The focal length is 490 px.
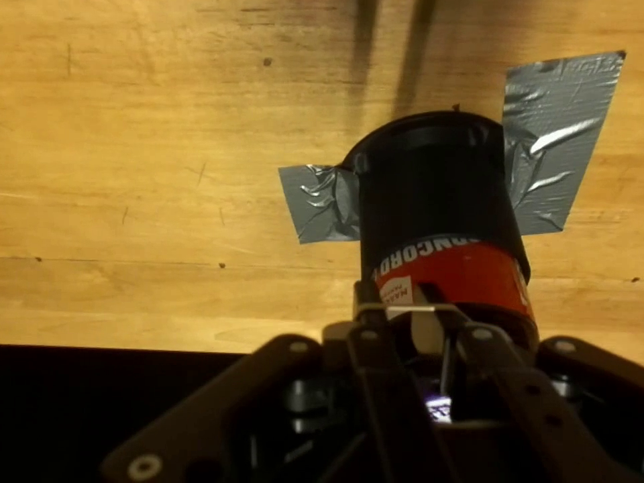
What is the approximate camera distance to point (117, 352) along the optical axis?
717 mm

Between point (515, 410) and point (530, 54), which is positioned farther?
point (530, 54)

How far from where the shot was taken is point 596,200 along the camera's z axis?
294mm

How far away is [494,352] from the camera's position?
118mm

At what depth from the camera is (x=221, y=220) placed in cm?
31.4

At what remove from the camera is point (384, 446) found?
79 mm

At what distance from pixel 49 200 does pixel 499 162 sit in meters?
0.265

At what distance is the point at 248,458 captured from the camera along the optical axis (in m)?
0.099

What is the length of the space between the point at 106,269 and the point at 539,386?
33.4 centimetres

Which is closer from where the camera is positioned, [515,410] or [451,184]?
[515,410]

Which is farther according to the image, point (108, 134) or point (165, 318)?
point (165, 318)

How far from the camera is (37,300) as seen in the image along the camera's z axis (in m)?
0.403

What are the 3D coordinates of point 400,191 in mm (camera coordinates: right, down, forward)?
(37, -24, 237)

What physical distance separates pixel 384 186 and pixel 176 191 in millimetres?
127

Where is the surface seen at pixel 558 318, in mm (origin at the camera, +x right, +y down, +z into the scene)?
(194, 63, 410)

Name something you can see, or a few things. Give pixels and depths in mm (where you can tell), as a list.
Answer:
- pale elastic band (412, 308)
- cup (445, 192): 230 mm

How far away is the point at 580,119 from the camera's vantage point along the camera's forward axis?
24.6 cm

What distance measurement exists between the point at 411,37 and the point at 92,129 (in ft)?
0.546
